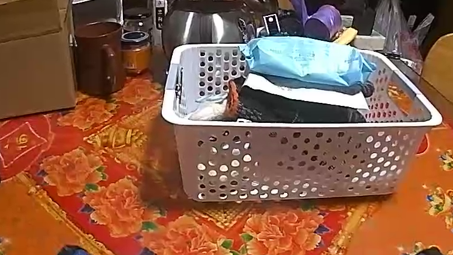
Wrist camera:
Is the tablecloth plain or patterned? Patterned with flowers
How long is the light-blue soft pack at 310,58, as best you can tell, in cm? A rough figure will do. 14
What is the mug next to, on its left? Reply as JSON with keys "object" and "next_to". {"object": "mug", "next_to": "cardboard box"}
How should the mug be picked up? By its handle, keeping it upright
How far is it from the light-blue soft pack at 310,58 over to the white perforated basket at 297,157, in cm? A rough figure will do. 11
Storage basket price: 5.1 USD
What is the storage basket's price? 5.1 USD
